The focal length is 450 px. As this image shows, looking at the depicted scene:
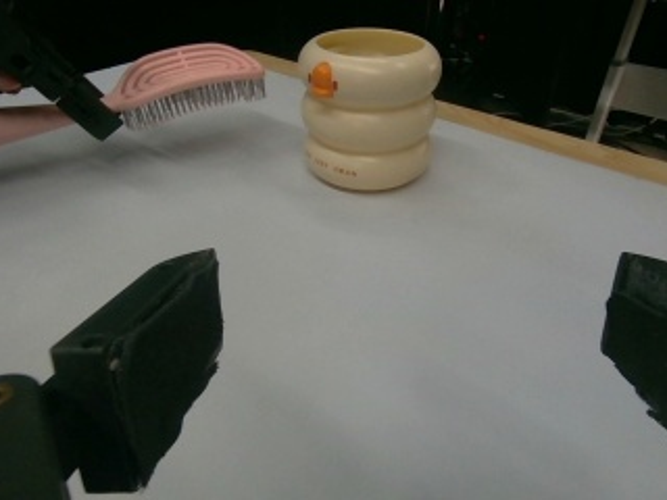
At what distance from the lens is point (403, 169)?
1.094 ft

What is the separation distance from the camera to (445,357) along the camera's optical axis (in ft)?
0.729

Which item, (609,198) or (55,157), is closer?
(609,198)

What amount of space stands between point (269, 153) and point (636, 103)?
1543 mm

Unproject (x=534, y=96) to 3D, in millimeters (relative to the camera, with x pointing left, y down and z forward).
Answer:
(-799, -608, 1735)

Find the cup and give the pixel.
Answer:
(367, 105)

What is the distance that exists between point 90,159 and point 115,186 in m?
0.061

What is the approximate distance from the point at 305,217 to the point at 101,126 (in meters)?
0.169

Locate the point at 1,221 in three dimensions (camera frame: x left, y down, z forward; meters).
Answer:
(0.226, -0.019, 0.325)

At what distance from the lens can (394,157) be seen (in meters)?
0.326

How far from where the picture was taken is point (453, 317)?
0.243 m

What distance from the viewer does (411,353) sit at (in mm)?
225

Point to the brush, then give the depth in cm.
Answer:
(190,78), 35.4 cm

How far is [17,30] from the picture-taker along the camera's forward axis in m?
0.285

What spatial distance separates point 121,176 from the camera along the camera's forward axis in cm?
37.3

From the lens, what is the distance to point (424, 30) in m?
1.484

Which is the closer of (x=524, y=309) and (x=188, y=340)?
(x=188, y=340)

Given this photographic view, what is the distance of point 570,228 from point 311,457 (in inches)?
9.18

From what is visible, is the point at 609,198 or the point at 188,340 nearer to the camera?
the point at 188,340
